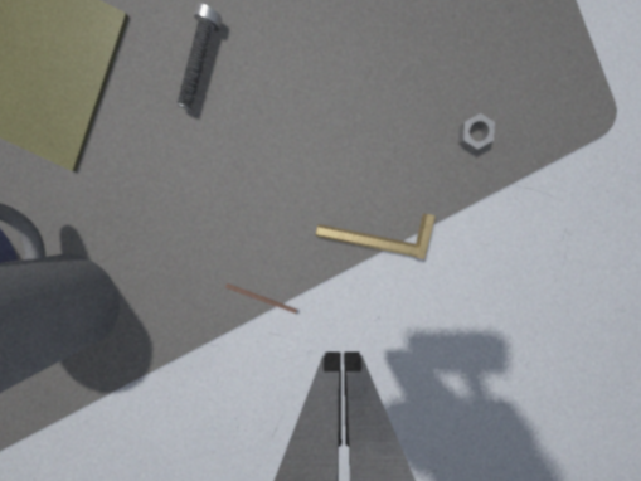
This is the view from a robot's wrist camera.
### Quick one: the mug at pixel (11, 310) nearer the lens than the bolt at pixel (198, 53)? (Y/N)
Y

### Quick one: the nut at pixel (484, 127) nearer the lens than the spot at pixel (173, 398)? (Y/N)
Y

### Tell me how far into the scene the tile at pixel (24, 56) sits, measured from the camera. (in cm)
~22.4 cm

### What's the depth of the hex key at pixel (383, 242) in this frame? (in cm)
~21.4 cm

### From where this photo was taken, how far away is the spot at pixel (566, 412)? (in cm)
~22.6 cm

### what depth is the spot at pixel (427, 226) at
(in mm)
~211 mm

